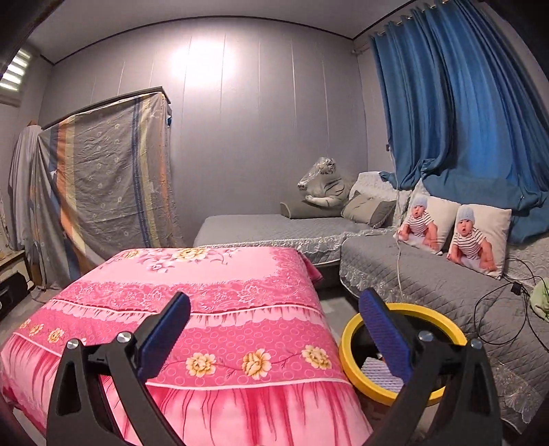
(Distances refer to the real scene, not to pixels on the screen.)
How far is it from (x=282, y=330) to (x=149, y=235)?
1497 millimetres

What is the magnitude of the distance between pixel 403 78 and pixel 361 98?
89.1 cm

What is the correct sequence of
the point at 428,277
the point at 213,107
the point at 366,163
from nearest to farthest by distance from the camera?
the point at 428,277
the point at 213,107
the point at 366,163

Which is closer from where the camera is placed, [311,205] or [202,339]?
[202,339]

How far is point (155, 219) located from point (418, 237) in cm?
185.2

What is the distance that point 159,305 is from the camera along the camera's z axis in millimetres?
402

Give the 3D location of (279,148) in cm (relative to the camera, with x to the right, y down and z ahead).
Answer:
(4.7, -88.5, 207.8)

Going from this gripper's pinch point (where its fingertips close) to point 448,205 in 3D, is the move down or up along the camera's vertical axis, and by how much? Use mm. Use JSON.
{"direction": "up", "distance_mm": 215}

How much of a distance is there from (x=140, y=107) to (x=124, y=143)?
12.52 inches

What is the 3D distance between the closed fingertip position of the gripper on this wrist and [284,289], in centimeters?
34.6

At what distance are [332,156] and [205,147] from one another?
1.408m

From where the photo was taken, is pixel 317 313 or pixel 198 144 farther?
pixel 198 144

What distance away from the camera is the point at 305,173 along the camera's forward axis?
7.256ft

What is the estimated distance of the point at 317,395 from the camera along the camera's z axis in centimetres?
19.8

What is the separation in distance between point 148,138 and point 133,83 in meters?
1.097

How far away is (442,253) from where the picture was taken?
97.8 centimetres

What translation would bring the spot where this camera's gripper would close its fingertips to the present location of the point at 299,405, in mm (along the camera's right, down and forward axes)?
(27, 163, 54)

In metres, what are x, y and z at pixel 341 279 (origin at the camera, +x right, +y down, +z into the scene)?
(0.436, 0.303, 1.311)

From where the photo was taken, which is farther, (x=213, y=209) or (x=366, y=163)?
(x=366, y=163)

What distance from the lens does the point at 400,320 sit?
7.7cm

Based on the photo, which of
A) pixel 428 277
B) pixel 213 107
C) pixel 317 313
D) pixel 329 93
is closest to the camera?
pixel 317 313

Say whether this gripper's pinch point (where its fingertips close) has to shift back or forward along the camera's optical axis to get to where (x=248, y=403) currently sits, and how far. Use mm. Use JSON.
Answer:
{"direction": "forward", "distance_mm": 56}

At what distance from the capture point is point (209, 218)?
1.971 metres

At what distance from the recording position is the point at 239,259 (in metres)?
0.641

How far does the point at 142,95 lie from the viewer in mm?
1154

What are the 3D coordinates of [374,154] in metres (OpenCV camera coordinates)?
(1.223, -0.969, 2.238)

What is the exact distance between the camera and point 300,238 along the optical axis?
1.337 m
